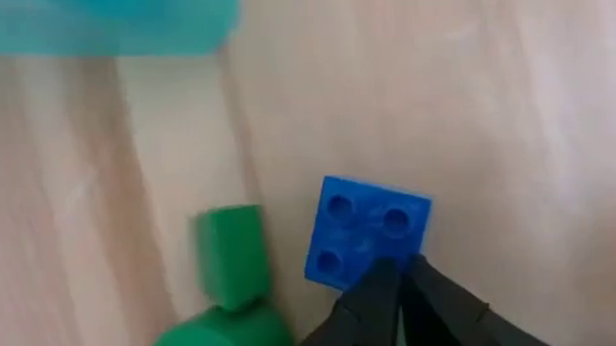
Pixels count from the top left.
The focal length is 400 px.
wrist-cam gripper alignment to the small blue four-stud block located at 365,229	left: 0.01 m / up: 0.01 m
the green block located at 229,267 lateral displacement from the jaws	left: 0.05 m
the green block located at 229,267 distance from lens	0.12 m
